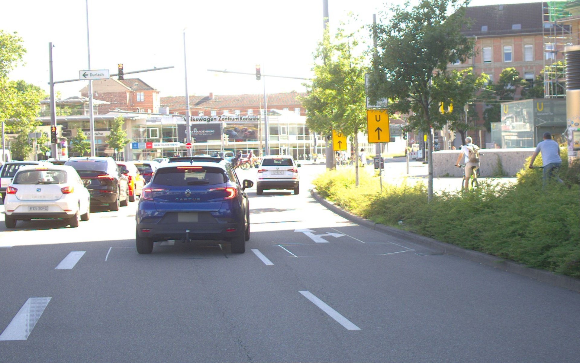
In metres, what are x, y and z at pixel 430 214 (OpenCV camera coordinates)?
(2.75, 0.69, 19.90)

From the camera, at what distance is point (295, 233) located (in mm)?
21588

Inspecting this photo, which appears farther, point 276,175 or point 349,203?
point 276,175

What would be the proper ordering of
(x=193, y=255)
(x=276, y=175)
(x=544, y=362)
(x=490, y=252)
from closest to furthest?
(x=544, y=362), (x=490, y=252), (x=193, y=255), (x=276, y=175)

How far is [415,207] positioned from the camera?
73.1 ft

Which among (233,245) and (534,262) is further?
(233,245)

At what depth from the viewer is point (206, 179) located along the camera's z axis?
16.5 m

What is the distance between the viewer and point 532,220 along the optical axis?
46.0 feet

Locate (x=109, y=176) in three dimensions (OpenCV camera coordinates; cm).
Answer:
(-522, -5, 3026)

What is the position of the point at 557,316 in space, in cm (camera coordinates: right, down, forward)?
(262, 134, 1008)

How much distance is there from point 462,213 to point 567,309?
264 inches

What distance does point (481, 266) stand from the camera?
14722 mm

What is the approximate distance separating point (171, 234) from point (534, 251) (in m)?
5.89

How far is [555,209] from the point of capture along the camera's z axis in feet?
44.7

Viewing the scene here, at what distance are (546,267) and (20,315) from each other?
256 inches

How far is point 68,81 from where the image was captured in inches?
2033

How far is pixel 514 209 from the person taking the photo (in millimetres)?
15384

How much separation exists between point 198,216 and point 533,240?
17.7 ft

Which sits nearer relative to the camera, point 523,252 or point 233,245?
point 523,252

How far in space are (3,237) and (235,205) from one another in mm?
6520

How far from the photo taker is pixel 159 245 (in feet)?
55.7

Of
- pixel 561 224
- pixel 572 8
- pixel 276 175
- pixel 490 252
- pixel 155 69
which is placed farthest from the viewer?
pixel 572 8

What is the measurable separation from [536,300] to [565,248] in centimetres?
194
